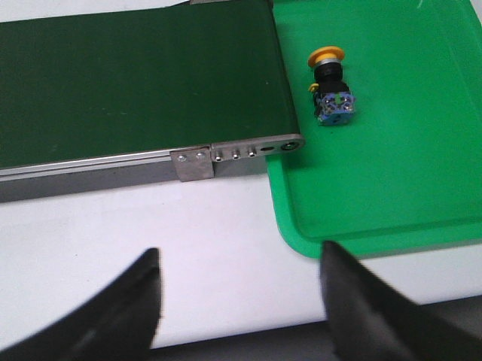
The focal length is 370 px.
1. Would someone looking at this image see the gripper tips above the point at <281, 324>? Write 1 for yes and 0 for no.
1
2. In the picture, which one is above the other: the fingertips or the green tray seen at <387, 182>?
The green tray seen at <387, 182>
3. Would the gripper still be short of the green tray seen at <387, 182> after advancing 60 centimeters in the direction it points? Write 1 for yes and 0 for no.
0
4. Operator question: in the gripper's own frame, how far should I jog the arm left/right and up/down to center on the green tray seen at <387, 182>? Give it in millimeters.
Right 142 millimeters, down 68 millimeters
